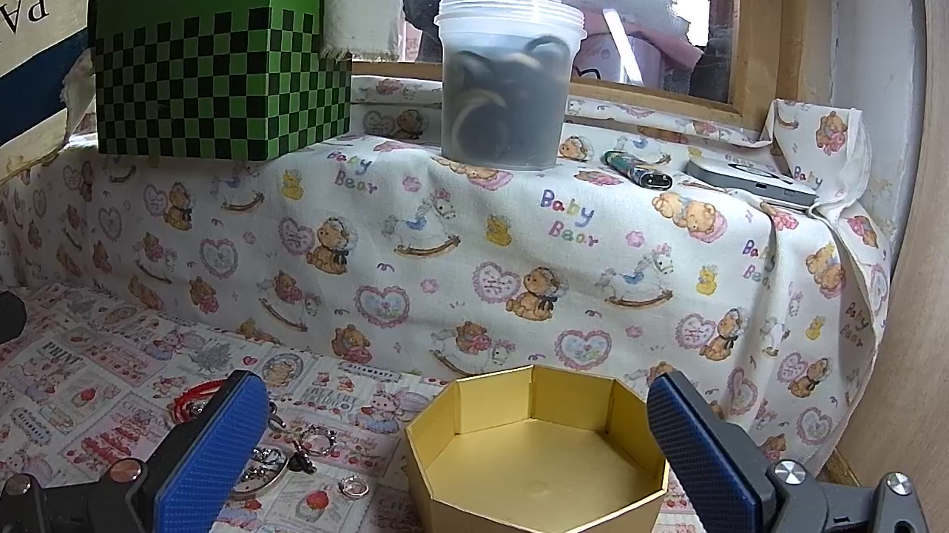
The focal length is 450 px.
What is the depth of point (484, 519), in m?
0.141
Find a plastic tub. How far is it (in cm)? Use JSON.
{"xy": [510, 49], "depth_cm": 24.2}
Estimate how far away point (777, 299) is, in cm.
22.6
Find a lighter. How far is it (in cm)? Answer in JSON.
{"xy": [642, 173], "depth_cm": 25.9}
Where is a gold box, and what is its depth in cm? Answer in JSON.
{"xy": [539, 473], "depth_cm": 21.0}
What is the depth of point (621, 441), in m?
0.224
